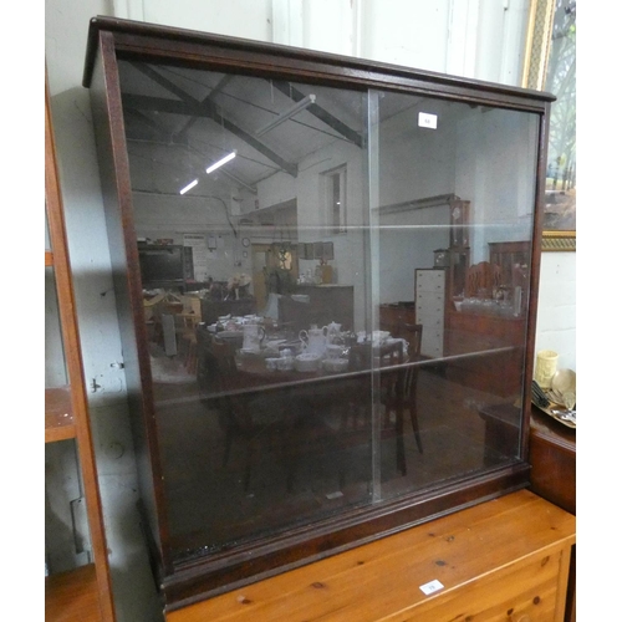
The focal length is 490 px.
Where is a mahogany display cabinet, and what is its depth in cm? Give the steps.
Pixel: (377, 227)
Opposite edges: (287, 47), (327, 555)
Size in pixels = sqrt((327 - 287)^2 + (555 - 47)^2) = 510 px
Real size: about 90.7 cm
Depth = focal length * real size / size in pixels = 490 * 90.7 / 510 = 87.1 cm
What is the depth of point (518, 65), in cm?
121.4
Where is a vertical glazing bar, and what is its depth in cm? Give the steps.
Pixel: (372, 289)
Opposite edges: (372, 91), (372, 501)
Size in pixels = 501 - 91 = 410 px
Real size: about 76.1 cm
Depth = focal length * real size / size in pixels = 490 * 76.1 / 410 = 90.9 cm
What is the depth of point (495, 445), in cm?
106.1
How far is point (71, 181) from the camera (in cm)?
85.2
